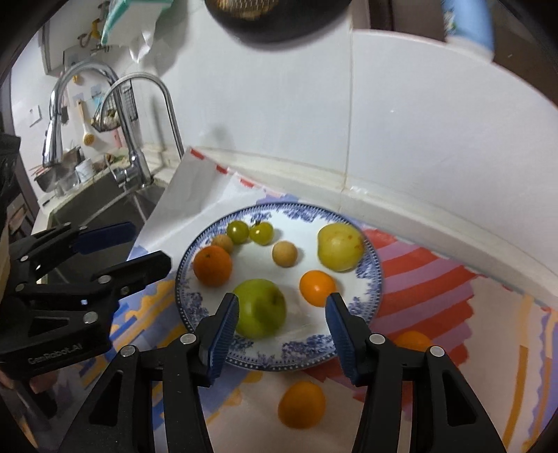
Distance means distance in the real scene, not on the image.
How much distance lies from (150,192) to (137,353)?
1.599 feet

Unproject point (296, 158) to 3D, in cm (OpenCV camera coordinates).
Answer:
(2.0, -11.4, 28.7)

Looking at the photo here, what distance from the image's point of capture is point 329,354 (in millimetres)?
148

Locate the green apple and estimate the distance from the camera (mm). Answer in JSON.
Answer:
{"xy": [260, 308], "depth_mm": 149}

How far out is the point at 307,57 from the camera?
0.180 meters

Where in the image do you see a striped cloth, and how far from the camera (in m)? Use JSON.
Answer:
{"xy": [435, 279], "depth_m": 0.198}

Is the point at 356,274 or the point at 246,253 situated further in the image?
the point at 246,253

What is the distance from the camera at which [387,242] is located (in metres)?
0.240

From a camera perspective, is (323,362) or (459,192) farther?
(459,192)

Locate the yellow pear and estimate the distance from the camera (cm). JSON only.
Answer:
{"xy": [339, 246], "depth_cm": 19.2}

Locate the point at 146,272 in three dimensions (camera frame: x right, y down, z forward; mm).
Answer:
(-76, 18, 103)

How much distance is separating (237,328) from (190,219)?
22.7cm

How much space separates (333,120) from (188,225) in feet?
0.828

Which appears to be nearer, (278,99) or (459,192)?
(459,192)

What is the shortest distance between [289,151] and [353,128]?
4.06 inches

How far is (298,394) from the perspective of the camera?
0.116 metres

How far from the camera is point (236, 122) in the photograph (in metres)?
0.304

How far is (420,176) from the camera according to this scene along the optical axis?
19.7 cm

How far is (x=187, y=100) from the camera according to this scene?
331mm

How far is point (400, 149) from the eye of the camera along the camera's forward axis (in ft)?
0.637

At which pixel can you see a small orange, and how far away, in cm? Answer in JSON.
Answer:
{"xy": [317, 288], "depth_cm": 17.9}
